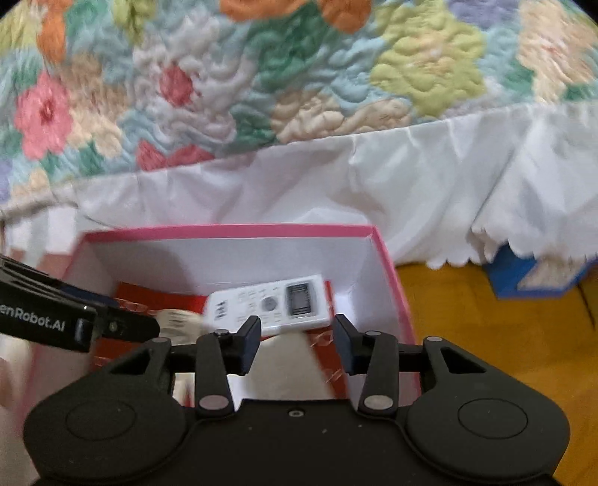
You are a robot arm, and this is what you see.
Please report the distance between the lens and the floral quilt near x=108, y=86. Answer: About 20.5 centimeters
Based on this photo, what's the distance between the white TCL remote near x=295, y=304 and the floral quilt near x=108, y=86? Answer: About 31.0 centimeters
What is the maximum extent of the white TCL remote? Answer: About 12.2 centimeters
